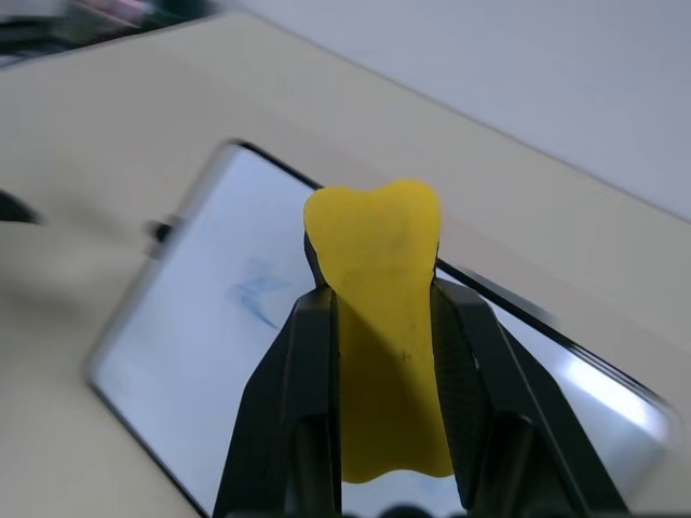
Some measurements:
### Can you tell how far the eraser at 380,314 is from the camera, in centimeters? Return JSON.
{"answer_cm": 9}

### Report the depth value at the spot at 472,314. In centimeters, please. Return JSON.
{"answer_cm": 8}

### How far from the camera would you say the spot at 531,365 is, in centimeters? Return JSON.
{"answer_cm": 7}

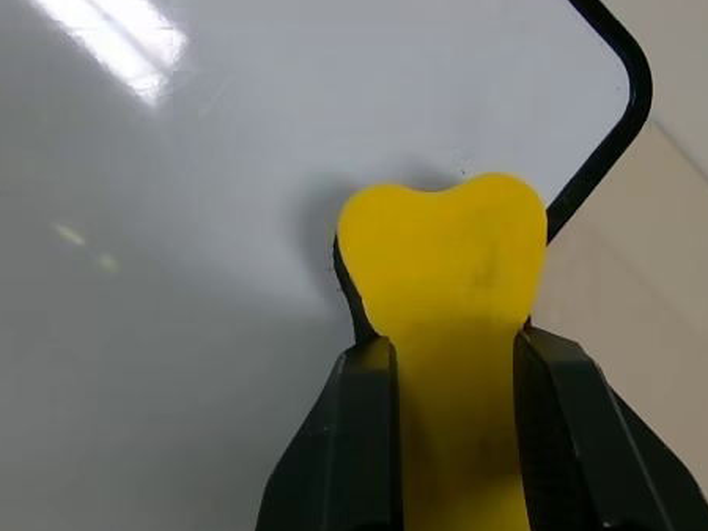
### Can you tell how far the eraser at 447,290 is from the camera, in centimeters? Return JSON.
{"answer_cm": 10}

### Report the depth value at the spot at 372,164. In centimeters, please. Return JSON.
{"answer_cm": 12}

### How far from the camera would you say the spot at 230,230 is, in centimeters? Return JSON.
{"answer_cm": 11}

